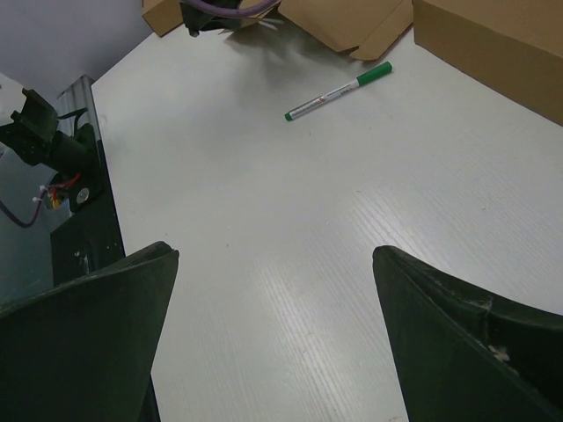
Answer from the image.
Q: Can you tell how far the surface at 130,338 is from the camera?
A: 10.4 cm
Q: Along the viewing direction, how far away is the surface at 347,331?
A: 31.1 cm
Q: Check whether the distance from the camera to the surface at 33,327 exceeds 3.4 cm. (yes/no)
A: Yes
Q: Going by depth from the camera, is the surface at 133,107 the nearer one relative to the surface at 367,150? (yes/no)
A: No
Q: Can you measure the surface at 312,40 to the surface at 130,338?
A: 49.5 cm
